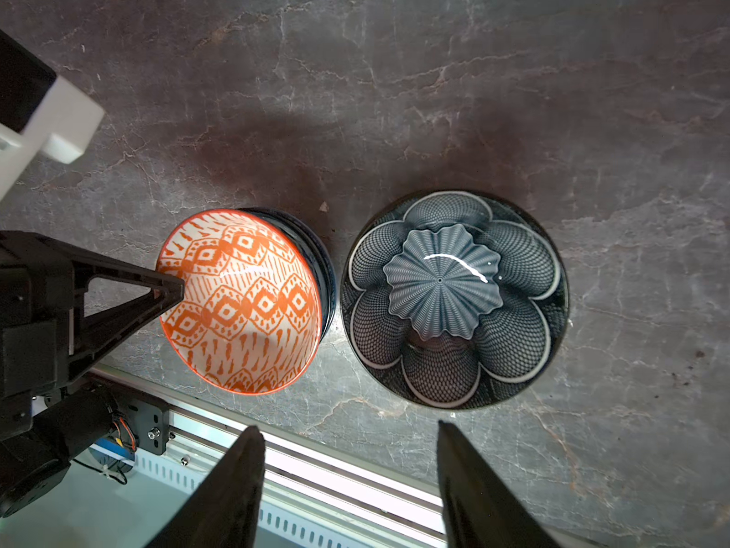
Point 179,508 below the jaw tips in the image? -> Yes.
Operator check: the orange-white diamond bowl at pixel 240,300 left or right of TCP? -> The orange-white diamond bowl at pixel 240,300? left.
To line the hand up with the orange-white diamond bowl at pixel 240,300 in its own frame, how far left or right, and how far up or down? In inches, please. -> Go 3.4 in left and 1.7 in down.
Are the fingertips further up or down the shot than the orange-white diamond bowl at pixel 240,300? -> In the shot, the fingertips appear further down.
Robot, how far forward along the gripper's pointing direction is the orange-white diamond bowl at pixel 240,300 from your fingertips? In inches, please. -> 5.8 in in the pointing direction.
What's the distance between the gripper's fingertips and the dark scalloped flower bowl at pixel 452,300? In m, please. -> Something like 0.133 m.
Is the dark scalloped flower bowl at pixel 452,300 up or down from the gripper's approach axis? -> Go down.
